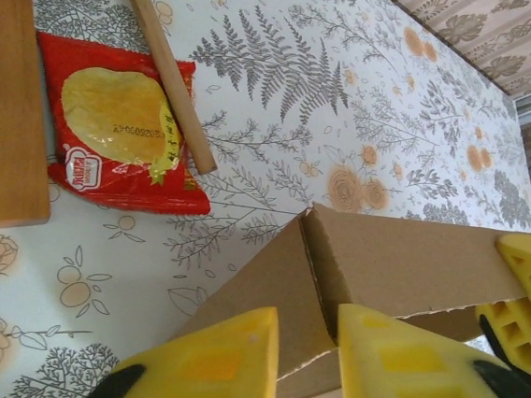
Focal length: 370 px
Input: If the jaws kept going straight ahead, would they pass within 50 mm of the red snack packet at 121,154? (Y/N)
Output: N
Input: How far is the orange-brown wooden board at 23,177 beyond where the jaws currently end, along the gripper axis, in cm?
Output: About 7.4 cm, forward only.
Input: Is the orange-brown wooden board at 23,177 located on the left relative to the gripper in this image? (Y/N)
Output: Y
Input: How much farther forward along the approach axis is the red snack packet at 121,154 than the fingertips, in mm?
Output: It's 100 mm.
